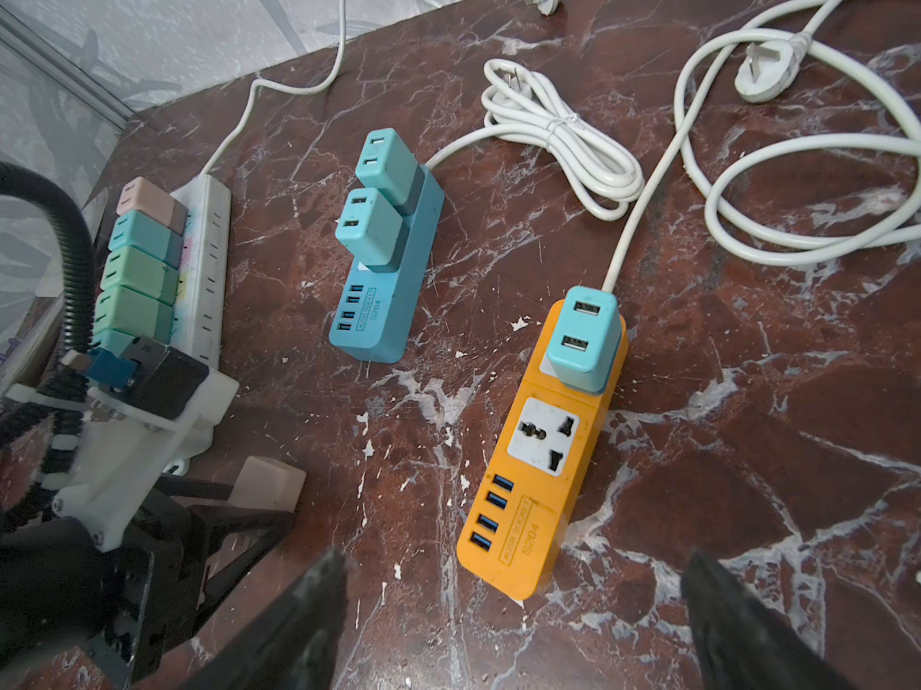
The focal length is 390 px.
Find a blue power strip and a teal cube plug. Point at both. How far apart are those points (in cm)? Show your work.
Blue power strip: pixel (372, 319), depth ≈ 29.4 cm
Teal cube plug: pixel (372, 231), depth ≈ 27.1 cm
Offset across the image ≈ 5.7 cm
Depth offset = 29.4 − 27.1 = 2.3 cm
Distance = √(offset across the image² + depth offset²) = √(5.7² + 2.3²) = 6.1 cm
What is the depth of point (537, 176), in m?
0.332
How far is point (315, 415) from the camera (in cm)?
31.9
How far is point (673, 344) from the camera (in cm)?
25.1
